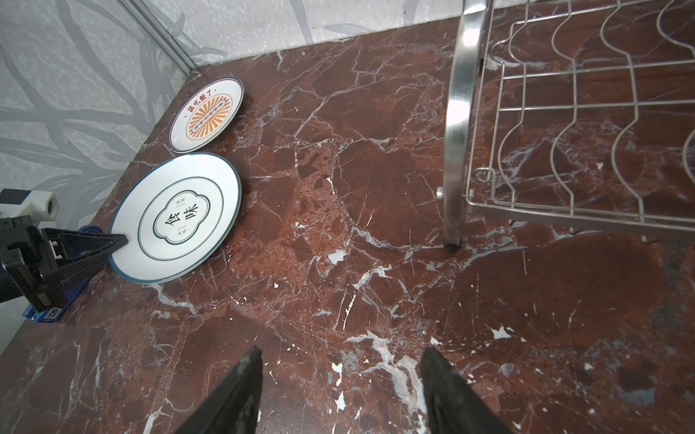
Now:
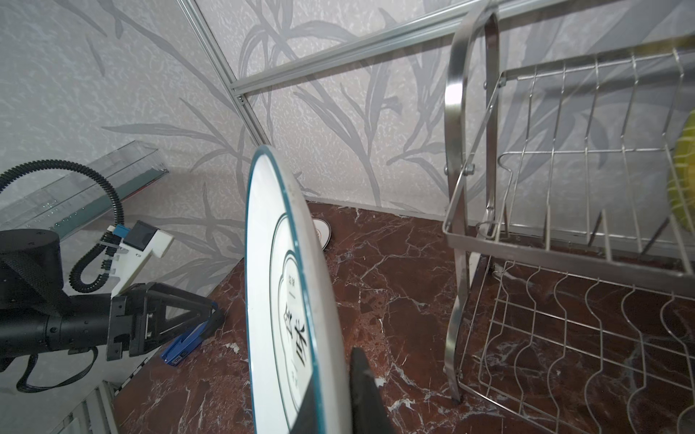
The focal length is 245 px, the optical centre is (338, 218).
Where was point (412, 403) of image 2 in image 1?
[387, 269]
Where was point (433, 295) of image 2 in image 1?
[400, 124]
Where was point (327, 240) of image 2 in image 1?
[237, 105]
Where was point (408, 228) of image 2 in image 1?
[353, 52]
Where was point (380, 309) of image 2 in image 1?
[327, 165]
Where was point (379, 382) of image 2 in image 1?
[337, 257]
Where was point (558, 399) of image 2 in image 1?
[604, 200]
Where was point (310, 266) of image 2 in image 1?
moved
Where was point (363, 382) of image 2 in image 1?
on the gripper
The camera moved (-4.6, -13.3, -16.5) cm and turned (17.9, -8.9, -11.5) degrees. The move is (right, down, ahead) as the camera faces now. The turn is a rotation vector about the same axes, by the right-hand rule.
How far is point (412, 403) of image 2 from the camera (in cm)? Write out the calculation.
In image 1: (387, 269)
Lens distortion: small, but non-square pixels can throw off triangulation
Depth by eye ≈ 37.3 cm
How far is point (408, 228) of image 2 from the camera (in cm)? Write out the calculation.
In image 1: (353, 52)
Lens distortion: small, but non-square pixels can throw off triangulation
Depth by eye ≈ 62.7 cm
